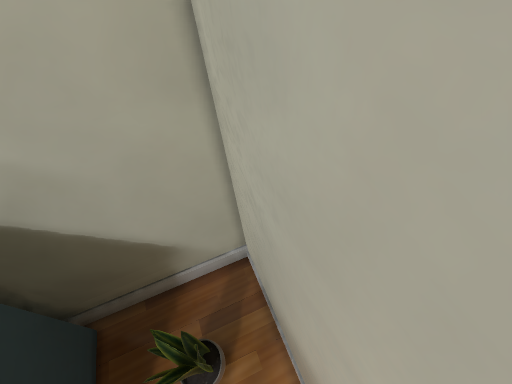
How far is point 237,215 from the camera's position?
88.7 cm

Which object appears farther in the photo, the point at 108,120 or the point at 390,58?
the point at 108,120

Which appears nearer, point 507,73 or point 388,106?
point 507,73

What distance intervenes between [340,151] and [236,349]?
3.305 feet

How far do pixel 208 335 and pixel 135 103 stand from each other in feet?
2.945

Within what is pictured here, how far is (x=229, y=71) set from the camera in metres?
0.316

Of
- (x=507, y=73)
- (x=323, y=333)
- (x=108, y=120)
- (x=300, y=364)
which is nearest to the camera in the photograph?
(x=507, y=73)

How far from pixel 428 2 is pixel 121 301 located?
1.213 metres

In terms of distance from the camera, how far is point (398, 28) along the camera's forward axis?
0.084m

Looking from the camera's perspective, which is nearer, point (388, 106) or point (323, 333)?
point (388, 106)

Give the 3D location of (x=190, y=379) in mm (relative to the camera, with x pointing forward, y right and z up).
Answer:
(769, -214, -614)

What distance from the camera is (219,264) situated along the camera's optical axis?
1091 mm

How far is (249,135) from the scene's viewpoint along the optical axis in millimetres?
334

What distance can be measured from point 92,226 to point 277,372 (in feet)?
2.637

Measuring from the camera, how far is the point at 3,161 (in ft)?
1.474

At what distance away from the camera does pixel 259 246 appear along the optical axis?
66.0 cm

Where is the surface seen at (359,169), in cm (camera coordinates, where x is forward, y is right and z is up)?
(13.1, 5.8, 1.3)

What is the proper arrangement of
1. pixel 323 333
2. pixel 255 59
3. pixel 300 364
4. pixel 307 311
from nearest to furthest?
pixel 255 59 → pixel 323 333 → pixel 307 311 → pixel 300 364

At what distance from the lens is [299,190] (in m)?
0.227

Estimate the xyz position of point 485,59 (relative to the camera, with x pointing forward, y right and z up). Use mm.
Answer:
(64, 63, 36)

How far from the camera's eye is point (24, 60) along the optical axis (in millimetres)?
361

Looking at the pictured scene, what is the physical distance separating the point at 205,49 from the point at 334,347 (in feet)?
1.651

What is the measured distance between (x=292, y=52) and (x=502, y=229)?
0.141 m
